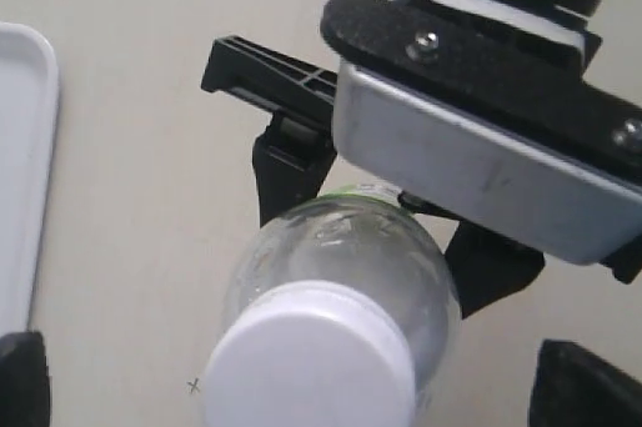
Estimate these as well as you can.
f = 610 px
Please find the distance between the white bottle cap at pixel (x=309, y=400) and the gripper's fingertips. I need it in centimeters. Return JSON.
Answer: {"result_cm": 1.5}
